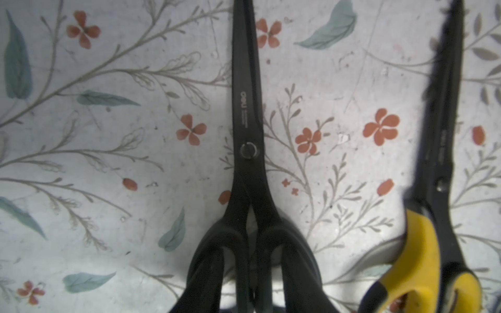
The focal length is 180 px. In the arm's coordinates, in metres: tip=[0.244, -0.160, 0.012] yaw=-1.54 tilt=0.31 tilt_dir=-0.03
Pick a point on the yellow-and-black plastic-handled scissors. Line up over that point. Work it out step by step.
Yellow-and-black plastic-handled scissors: at (430, 274)
Spot straight below the gripper: (250, 255)
Gap right in the image ~ 0.086 m
Gap up in the image ~ -0.002 m
Image right, in the arm's axes = (cos(yaw), sin(yaw)) = (cos(-1.54), sin(-1.54)) = (0.031, -1.000)
Image up, in the arm's axes = (-sin(yaw), cos(yaw)) = (1.000, 0.031)
Move = gap right * image right + gap up * image up = 0.086 * (0.031, -1.000) + (-0.002) * (1.000, 0.031) = (0.001, -0.086) m
Target = tip + move = (0.244, -0.160) + (0.001, -0.086) = (0.245, -0.246) m
Length of the move = sqrt(0.001**2 + (-0.086)**2) = 0.086 m
Lined up already (within 0.02 m)? 0.086 >= 0.02, so no
